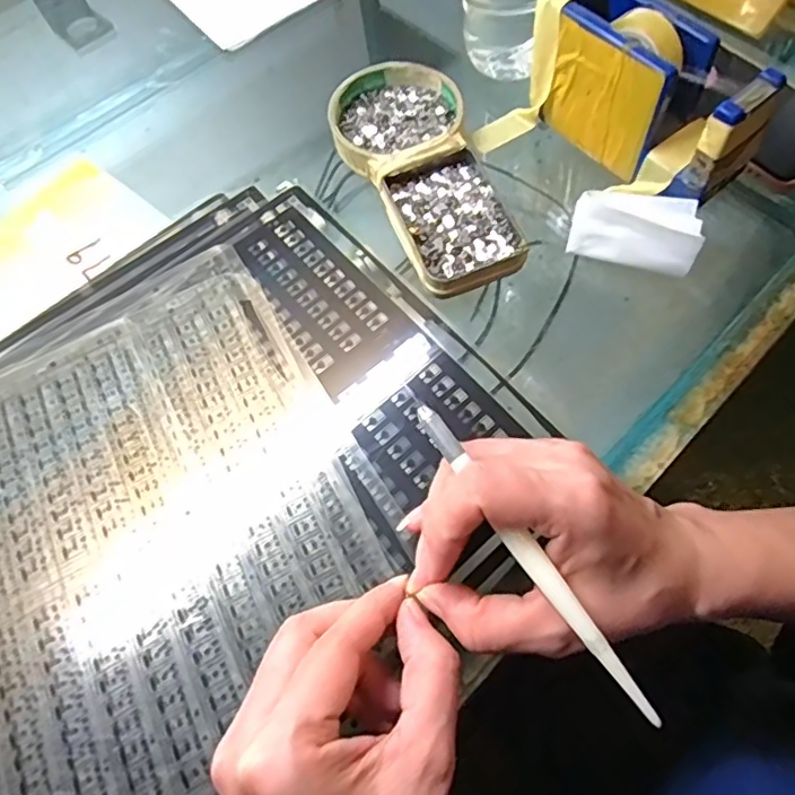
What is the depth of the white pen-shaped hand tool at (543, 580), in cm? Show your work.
Edge pixels: (418, 407), (659, 728)
Real size across the view ≈ 14.9 cm
Size in pixels = sqrt((659 - 418)^2 + (728 - 407)^2) = 401 px
Focal length ≈ 640 px
Distance = focal length * real size / size in pixels = 640 * 14.9 / 401 = 23.8 cm
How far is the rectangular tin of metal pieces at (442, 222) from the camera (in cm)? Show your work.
Edge pixels: (412, 155), (488, 284)
Real size across the view ≈ 8.6 cm
Size in pixels = sqrt((488 - 412)^2 + (284 - 155)^2) = 150 px
Distance = focal length * real size / size in pixels = 640 * 8.6 / 150 = 36.7 cm
